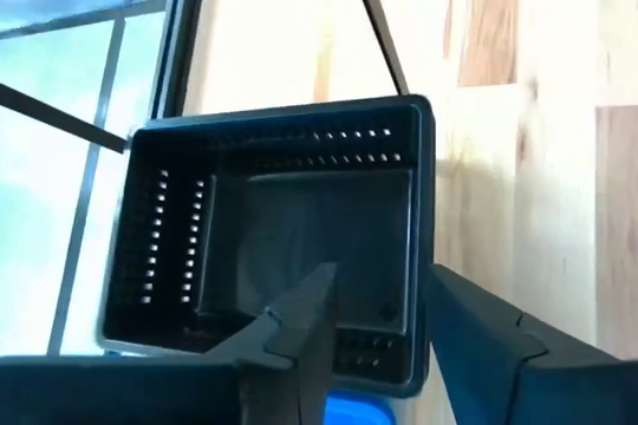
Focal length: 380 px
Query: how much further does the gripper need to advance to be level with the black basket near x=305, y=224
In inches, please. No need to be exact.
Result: 5
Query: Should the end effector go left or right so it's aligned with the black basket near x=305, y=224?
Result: left
